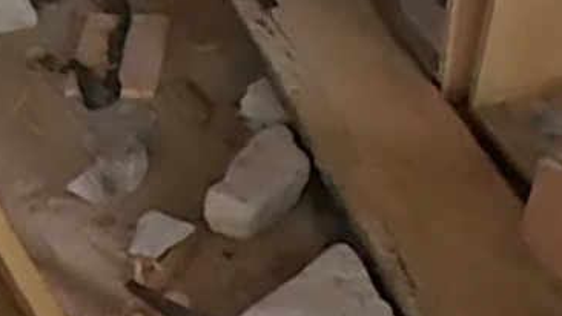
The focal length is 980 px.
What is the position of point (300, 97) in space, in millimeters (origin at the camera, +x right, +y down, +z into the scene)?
(23, -73, 1184)

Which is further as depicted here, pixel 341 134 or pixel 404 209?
pixel 341 134

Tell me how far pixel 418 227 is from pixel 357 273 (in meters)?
0.082

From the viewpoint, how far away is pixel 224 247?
1.133m

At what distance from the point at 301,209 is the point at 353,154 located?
8.7 cm

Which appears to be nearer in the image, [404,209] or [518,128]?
[404,209]

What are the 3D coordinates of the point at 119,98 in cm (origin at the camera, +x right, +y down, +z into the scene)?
(-21.8, -7.9, 131.0)

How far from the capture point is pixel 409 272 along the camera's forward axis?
3.262ft

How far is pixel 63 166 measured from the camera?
1.213 m

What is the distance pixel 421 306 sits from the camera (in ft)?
3.218

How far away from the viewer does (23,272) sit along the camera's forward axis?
1.067 metres

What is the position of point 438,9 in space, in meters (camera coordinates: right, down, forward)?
(0.198, -0.187, 1.240)

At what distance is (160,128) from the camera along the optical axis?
1.240 metres

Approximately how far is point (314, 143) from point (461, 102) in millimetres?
195

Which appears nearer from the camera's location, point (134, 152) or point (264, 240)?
point (264, 240)

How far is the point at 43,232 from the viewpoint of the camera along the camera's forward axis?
45.27 inches

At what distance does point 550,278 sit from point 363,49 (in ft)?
1.311

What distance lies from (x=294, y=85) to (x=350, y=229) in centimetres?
22.0

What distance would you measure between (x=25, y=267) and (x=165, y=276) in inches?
6.10

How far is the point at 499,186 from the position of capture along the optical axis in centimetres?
107.0

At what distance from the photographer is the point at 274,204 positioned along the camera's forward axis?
1112 millimetres
